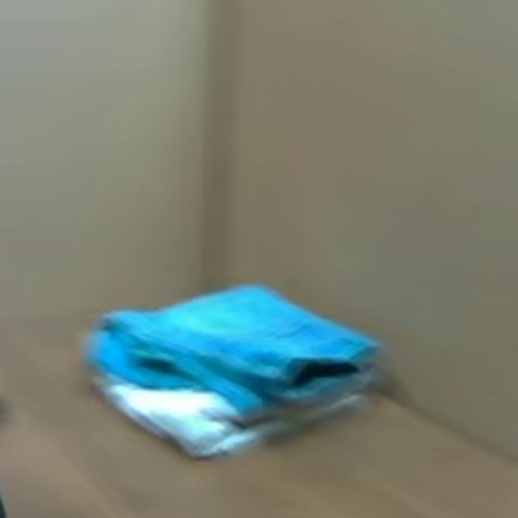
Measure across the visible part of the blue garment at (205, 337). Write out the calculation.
Physical span ≈ 30.3 cm
Opposite edges: (114, 313), (363, 379)
Span in pixels = √((363 − 114)² + (379 − 313)²) = 258 px
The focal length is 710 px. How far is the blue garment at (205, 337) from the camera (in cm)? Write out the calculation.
Depth = focal length × physical span ÷ span in pixels = 710 × 30.3 ÷ 258 = 83.4 cm
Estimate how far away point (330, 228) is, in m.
0.930
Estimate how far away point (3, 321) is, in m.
0.989
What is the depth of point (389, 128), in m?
0.842
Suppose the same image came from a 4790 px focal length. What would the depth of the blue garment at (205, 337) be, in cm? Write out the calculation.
Depth = focal length × physical span ÷ span in pixels = 4790 × 30.3 ÷ 258 = 562.5 cm
